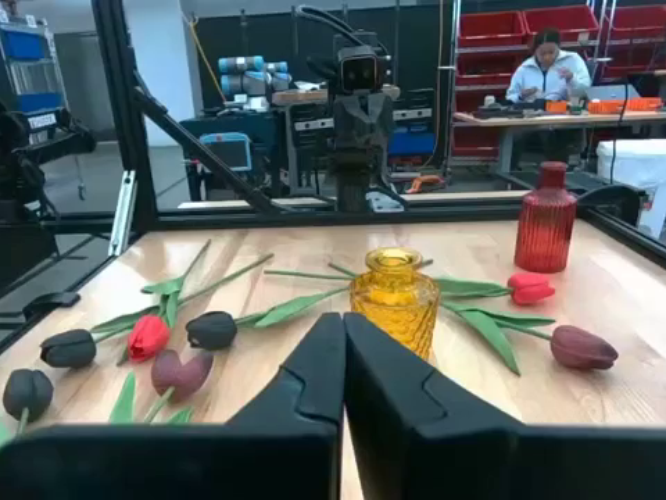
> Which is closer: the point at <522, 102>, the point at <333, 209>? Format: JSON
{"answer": "point at <333, 209>"}
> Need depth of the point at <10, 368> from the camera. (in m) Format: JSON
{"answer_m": 0.39}
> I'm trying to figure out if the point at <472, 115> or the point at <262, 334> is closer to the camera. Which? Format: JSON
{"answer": "point at <262, 334>"}
